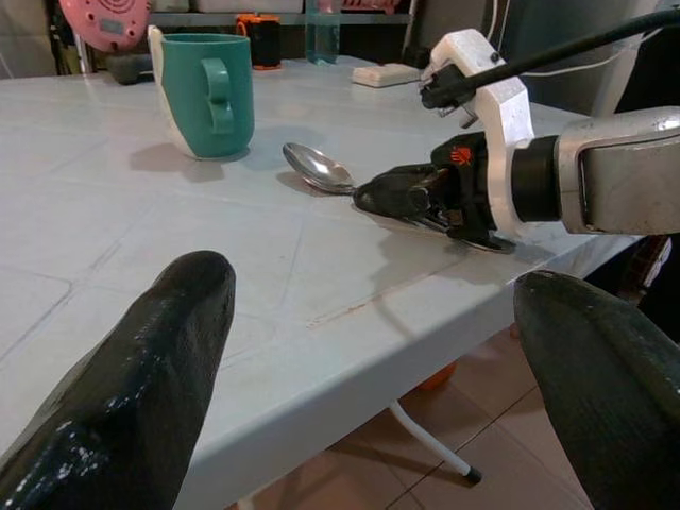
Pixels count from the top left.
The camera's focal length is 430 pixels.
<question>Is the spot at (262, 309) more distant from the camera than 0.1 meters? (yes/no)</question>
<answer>Yes</answer>
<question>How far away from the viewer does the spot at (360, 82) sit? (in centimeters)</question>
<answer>72.7 centimeters</answer>
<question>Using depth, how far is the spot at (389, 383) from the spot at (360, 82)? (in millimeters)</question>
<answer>631 millimeters</answer>
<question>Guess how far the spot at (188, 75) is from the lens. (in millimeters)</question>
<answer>325 millimeters</answer>
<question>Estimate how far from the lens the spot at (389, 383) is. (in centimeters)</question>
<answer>20.2 centimeters</answer>
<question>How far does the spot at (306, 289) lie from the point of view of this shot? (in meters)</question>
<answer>0.228 meters</answer>
